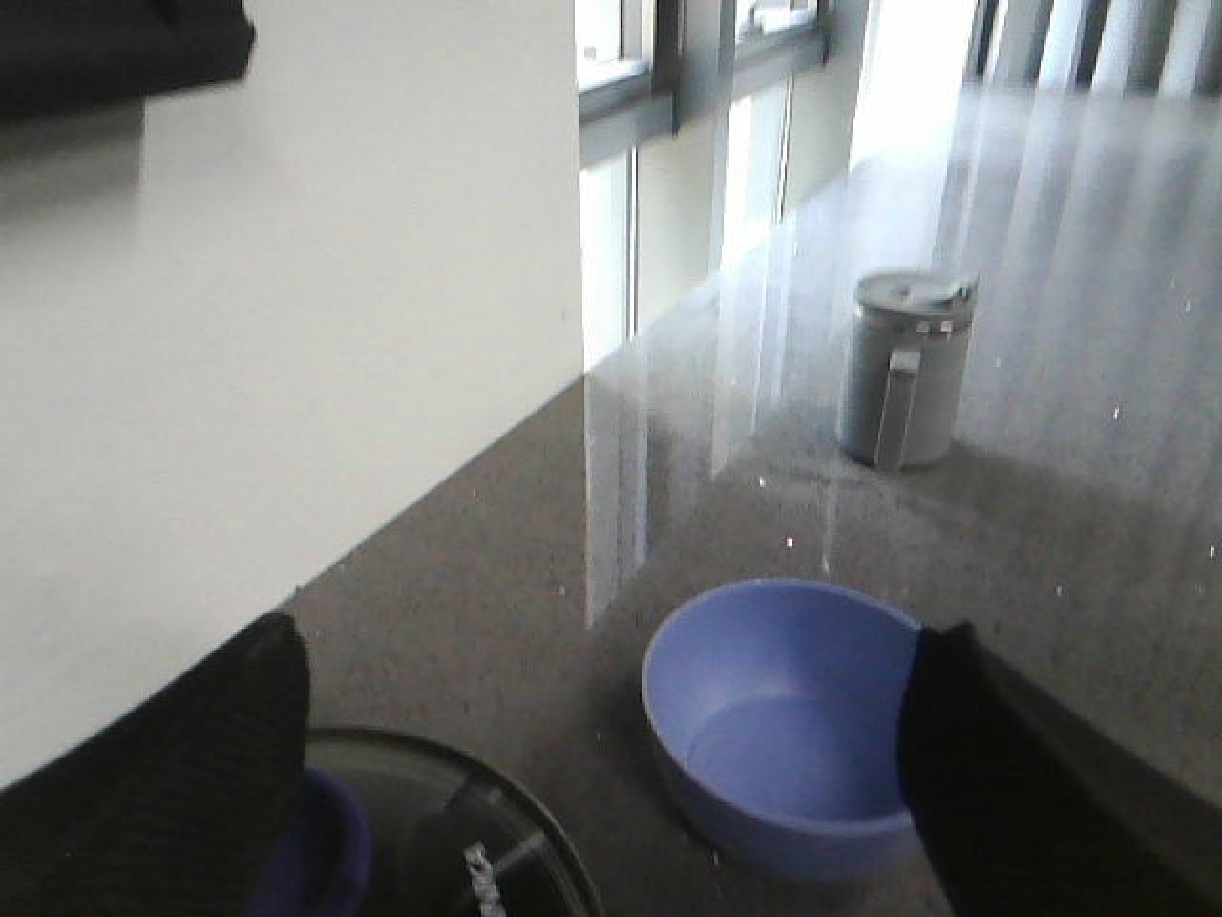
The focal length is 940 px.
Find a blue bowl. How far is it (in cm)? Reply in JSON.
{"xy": [774, 679], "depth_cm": 49.8}
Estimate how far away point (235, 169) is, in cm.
46.5
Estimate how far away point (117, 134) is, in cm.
40.8
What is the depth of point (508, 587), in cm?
58.3
